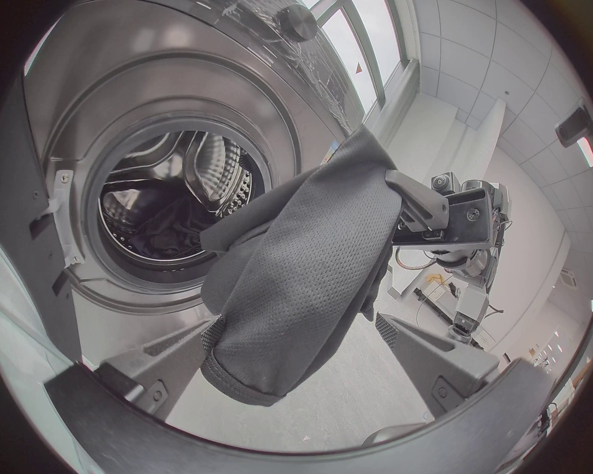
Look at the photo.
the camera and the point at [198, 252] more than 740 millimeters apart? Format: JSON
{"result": false}
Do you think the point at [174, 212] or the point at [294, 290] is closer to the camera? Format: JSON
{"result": "point at [294, 290]"}
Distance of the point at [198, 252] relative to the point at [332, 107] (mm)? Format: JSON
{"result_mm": 432}
